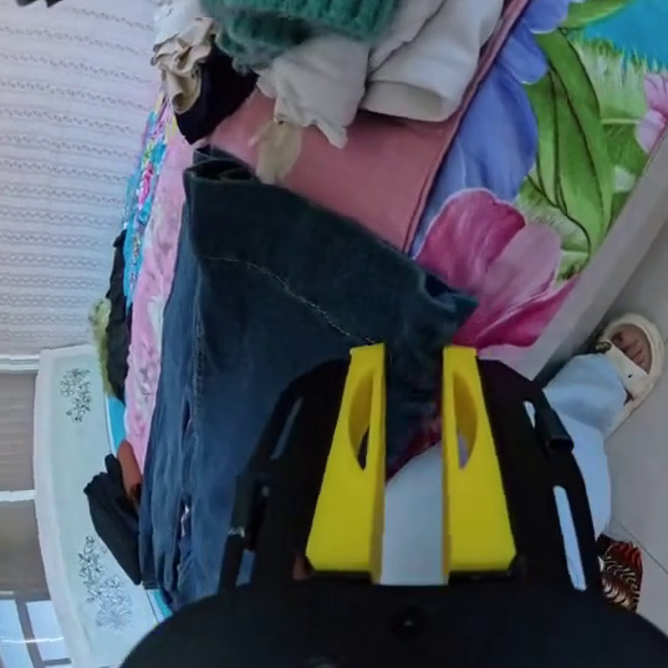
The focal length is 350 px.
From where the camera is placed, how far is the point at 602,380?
16.67 inches

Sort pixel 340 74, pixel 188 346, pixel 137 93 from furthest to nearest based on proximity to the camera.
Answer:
pixel 137 93 > pixel 188 346 > pixel 340 74

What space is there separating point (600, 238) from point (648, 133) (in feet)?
0.229

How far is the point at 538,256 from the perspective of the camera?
0.165 metres

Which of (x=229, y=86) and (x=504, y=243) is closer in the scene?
(x=504, y=243)

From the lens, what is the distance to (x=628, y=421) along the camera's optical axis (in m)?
0.488

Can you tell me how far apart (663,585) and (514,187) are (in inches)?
33.18

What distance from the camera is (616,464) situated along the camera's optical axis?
19.66 inches

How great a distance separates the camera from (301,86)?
0.154 metres

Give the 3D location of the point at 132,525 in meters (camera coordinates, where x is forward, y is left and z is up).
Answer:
(0.905, 0.650, -0.565)

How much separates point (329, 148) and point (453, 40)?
0.397 feet

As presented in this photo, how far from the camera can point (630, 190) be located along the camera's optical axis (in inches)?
5.46

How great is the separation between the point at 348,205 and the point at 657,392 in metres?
0.655

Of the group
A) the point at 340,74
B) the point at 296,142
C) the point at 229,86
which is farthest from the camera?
the point at 229,86

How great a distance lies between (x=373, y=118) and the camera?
0.615 ft

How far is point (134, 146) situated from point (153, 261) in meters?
1.532

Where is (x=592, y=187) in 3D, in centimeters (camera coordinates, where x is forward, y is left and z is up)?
(14.2, -13.3, 8.1)

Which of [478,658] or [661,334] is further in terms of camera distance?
[661,334]

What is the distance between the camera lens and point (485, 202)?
0.162 m

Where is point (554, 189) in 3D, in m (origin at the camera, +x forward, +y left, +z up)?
(0.148, -0.110, 0.077)

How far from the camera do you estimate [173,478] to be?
60.2cm

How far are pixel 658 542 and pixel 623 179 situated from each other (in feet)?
2.418

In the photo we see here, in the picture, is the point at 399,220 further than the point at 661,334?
No
